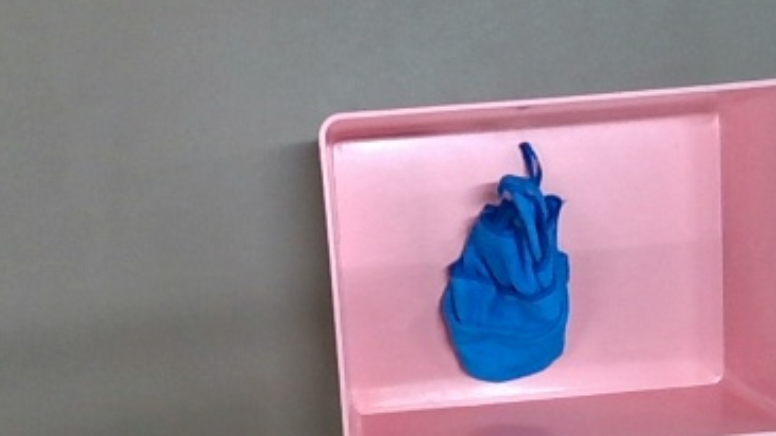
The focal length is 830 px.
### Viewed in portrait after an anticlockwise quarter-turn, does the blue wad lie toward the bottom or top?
top

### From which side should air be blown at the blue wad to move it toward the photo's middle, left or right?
right

